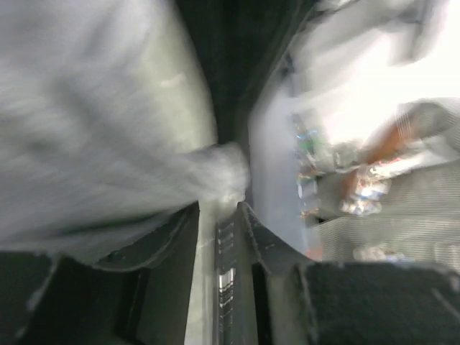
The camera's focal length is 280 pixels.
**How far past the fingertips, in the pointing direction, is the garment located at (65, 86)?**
2.9 inches

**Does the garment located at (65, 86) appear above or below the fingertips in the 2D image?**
above

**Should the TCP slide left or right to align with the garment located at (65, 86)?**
left

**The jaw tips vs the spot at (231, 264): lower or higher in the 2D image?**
higher

